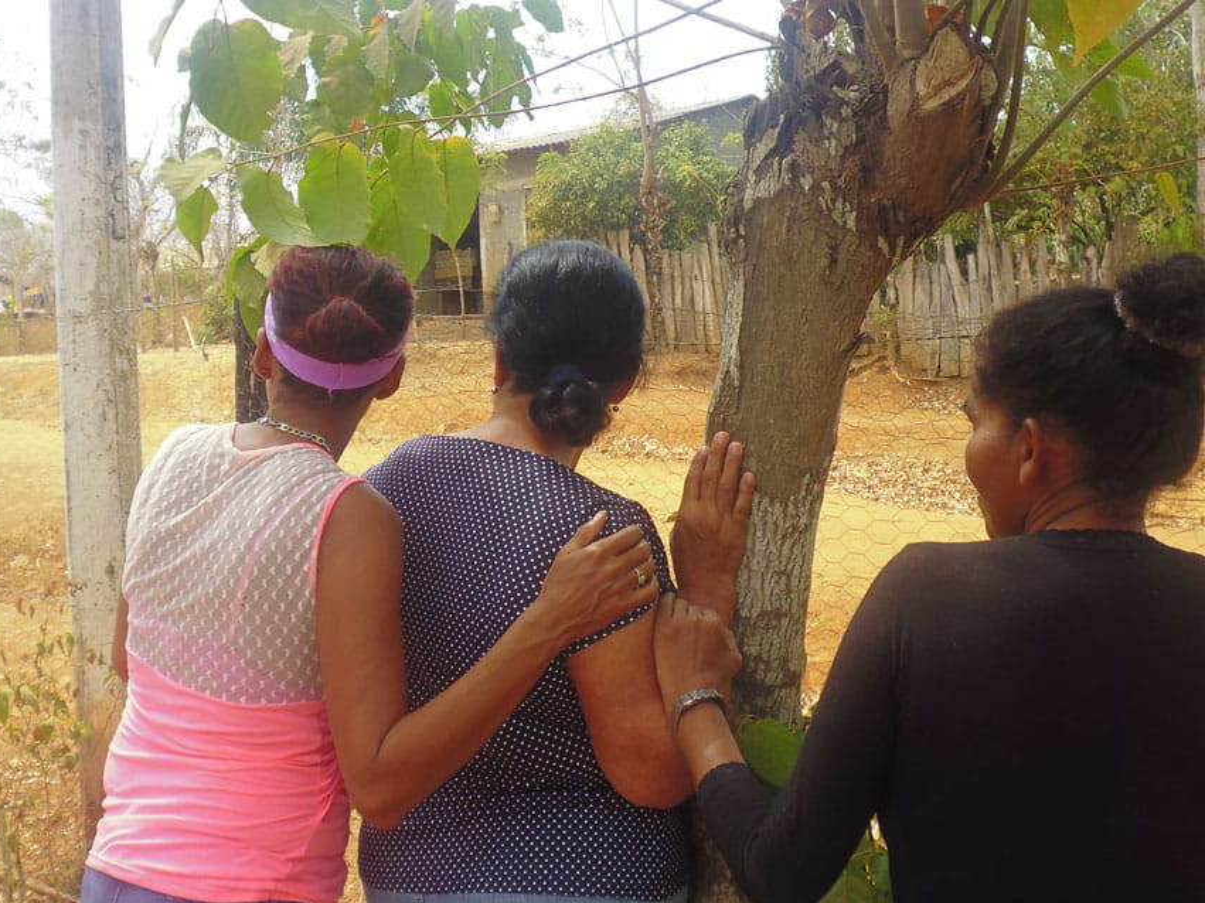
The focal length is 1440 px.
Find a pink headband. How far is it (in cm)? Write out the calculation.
Pixel: (329, 368)
Edges: (271, 347), (385, 374)
Span in pixels = √((385 − 271)² + (374 − 347)²) = 117 px
Real span ≈ 15.0 cm
Distance from the camera = focal length × real span / span in pixels = 1440 × 15.0 / 117 = 184.6 cm
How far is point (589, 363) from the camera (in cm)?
181.6
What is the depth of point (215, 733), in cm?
177.0
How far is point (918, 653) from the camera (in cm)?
146.5
